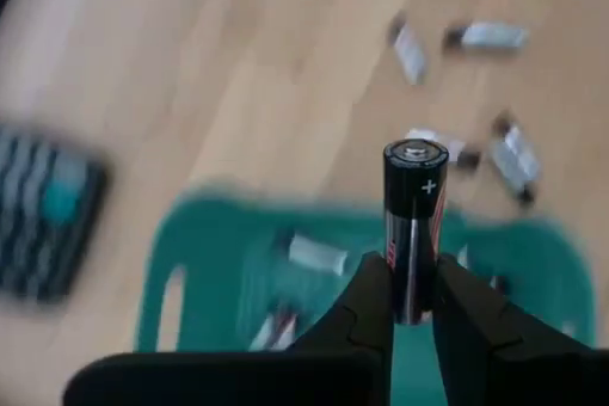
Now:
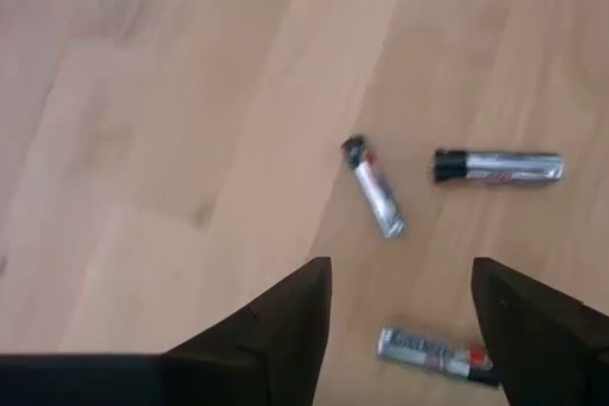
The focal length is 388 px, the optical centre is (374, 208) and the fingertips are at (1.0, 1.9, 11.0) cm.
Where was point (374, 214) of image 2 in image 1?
[403, 72]
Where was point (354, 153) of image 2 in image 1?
[393, 35]
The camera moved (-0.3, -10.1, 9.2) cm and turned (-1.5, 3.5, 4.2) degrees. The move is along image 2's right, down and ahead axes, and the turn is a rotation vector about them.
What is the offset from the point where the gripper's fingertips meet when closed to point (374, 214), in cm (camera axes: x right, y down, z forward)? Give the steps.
In image 1: (403, 72)
Lens distortion: small
Without the rotation = (403, 72) rotated by (1.5, -3.5, -4.2) degrees = (369, 60)
Disparity in y = 60 − 214 = -154 px
Pixels from centre = 60 − 208 = -148 px
Depth = (focal length × move down − pixels from centre × move ahead) / disparity = (388 × (-10.1) − (-148) × 9.2) / (-154) = (-3918.8 − (-1361.6)) / (-154) = -2557.2 / (-154) = 16.6 cm
Right of the camera = (x − centre x) × depth / focal length = (374 − 374) × 16.6 / 388 = 0.0 cm
Down from the camera = (y − centre y) × depth / focal length = (214 − 208) × 16.6 / 388 = 0.3 cm
Offset = (right, down, depth) − fingertips = (0.0, 0.3, 16.6) − (1.0, 1.9, 11.0) = (-1.0, -1.6, 5.6) cm
Between the fingers? no
